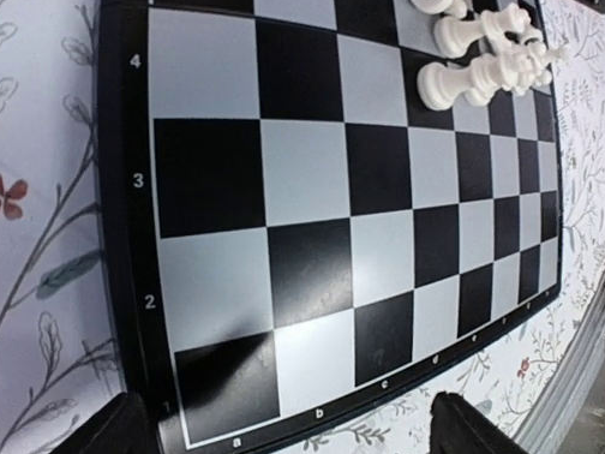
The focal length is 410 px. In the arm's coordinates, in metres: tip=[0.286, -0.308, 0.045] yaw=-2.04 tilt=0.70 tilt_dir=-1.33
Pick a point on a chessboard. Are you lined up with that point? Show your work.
Chessboard: at (321, 239)
Going straight down, the gripper lands at: (237, 377)
Gap right in the image ≈ 0.031 m
Gap up in the image ≈ 0.041 m
Image right, in the arm's axes = (cos(yaw), sin(yaw)) = (cos(-2.04), sin(-2.04)) = (-0.452, -0.892)
Image up, in the arm's axes = (-sin(yaw), cos(yaw)) = (0.892, -0.452)
Move = gap right × image right + gap up × image up = 0.031 × (-0.452, -0.892) + 0.041 × (0.892, -0.452) = (0.023, -0.046) m
New position = tip + move = (0.286, -0.308) + (0.023, -0.046) = (0.309, -0.354) m
Distance to move = √(0.023² + (-0.046)²) = 0.051 m
Lined up (within 0.02 m)? 0.051 ≥ 0.02, so no
